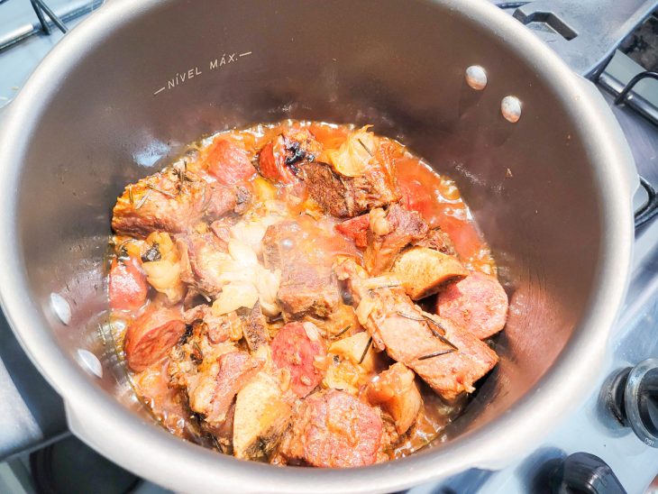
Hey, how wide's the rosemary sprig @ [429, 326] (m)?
About 0.005 m
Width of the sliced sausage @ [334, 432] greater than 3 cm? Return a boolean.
True
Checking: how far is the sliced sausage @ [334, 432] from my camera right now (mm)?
About 312 mm
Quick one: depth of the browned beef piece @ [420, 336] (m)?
About 0.344 m
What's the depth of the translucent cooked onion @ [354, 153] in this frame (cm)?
About 39.4 cm
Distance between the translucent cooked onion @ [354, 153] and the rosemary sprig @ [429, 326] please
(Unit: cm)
About 10.7 cm
